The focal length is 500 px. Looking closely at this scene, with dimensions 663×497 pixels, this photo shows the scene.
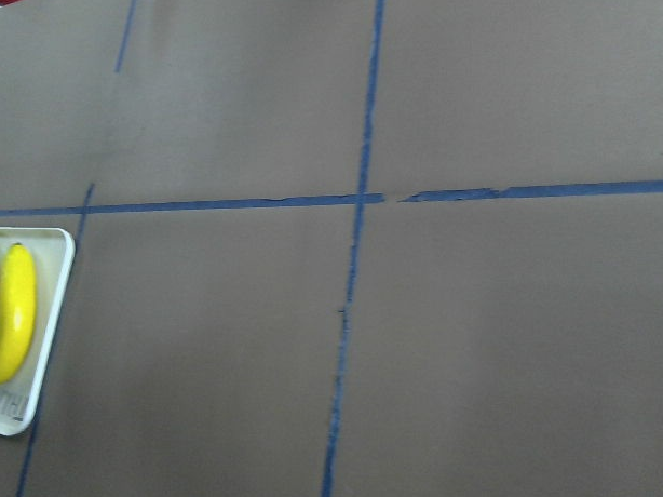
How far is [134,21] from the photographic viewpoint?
28.60 inches

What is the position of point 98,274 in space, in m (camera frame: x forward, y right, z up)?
(0.631, -0.295, -0.034)

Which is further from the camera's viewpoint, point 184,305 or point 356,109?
point 184,305

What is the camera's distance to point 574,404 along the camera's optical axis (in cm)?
37.9

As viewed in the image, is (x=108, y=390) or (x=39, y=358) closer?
(x=108, y=390)

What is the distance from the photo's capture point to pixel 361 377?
0.45 metres

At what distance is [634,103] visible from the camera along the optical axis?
0.41m

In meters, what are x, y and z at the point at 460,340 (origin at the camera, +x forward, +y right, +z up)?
(0.425, 0.109, -0.078)

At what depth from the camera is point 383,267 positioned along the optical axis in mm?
470

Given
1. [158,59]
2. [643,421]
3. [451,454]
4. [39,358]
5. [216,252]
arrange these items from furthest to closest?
[158,59] > [39,358] > [216,252] > [451,454] > [643,421]

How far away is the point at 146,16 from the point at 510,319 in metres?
0.65

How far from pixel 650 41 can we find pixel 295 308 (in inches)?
15.41

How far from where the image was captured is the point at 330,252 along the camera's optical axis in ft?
1.63

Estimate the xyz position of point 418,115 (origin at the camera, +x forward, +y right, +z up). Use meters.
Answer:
(0.493, 0.086, 0.132)

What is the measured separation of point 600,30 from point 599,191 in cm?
14.9

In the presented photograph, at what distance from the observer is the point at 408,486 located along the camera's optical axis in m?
0.41

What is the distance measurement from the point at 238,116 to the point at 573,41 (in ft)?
1.18

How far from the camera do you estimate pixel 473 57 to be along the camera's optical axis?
48.3cm

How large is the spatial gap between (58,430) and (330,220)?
16.43 inches

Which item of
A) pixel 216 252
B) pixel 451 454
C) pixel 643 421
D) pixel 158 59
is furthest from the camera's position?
pixel 158 59

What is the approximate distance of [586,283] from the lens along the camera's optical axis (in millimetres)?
395

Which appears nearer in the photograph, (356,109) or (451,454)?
(451,454)

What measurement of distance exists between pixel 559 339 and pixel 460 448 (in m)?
0.12
